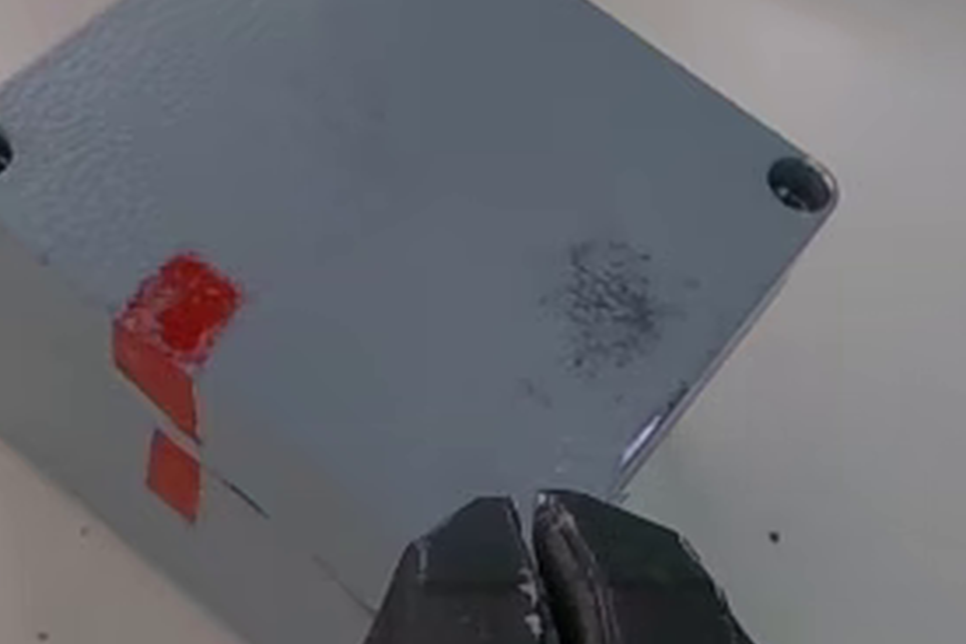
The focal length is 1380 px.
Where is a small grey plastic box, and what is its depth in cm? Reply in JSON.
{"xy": [327, 351], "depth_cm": 13.9}
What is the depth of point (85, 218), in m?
0.141
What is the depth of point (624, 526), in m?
0.084
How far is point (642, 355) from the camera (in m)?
0.145
